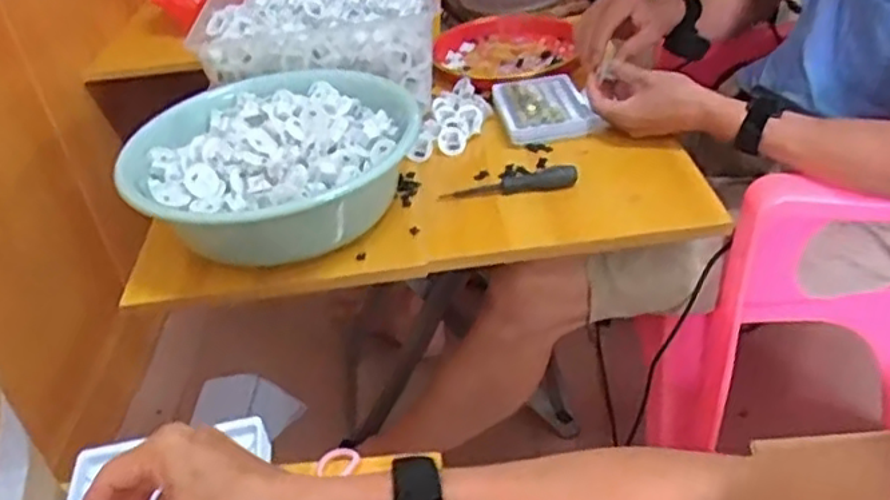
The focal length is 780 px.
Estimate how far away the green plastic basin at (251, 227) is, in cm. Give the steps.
Opposite edges: (115, 186), (420, 123)
Real span: about 33.0 cm
Span in the image = sqrt((420 - 115)^2 + (186 - 123)^2) = 311 px
Distance = focal length * real span / span in the image = 780 * 33.0 / 311 = 82.8 cm
